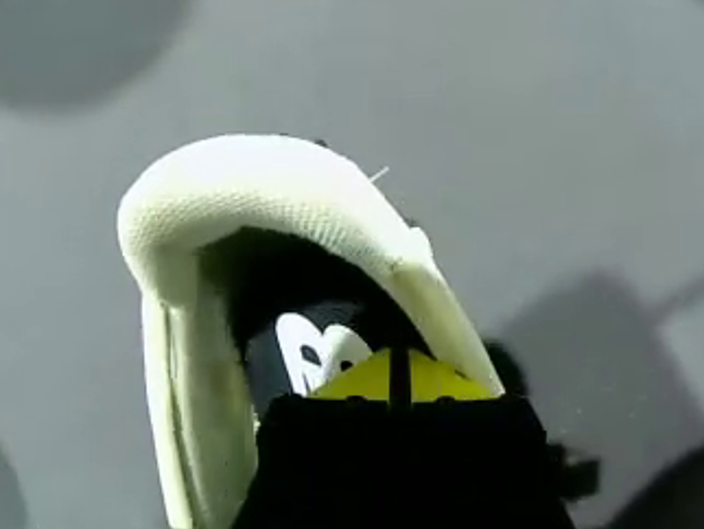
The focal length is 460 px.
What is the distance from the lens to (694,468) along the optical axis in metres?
0.158

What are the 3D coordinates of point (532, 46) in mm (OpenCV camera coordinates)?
(87, -105, 196)

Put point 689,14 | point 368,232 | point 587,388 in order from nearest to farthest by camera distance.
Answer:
1. point 368,232
2. point 587,388
3. point 689,14

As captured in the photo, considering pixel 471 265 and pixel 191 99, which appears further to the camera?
pixel 191 99

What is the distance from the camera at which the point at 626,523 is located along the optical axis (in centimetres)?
15.8

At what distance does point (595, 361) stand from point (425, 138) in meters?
0.121

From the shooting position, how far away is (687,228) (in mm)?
176

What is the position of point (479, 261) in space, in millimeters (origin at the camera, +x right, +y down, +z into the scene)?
(51, -1, 182)

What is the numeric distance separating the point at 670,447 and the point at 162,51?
0.312 meters

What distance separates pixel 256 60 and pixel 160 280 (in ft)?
0.491

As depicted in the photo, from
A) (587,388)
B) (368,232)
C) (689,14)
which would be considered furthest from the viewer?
(689,14)

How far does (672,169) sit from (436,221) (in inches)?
4.80

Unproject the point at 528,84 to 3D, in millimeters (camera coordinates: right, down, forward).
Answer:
(81, -83, 193)

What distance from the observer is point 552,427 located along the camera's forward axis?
169 millimetres

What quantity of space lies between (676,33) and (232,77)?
247 millimetres

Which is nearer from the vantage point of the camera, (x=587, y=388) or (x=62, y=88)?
(x=587, y=388)

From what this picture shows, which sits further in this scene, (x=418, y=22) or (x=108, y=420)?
(x=418, y=22)

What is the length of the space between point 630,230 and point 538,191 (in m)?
0.047

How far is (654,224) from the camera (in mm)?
178

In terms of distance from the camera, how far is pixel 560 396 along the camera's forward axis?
6.72 inches

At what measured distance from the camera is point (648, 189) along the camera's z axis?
0.181 meters

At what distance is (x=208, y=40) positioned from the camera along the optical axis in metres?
0.208

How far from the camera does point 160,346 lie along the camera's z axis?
0.326 ft
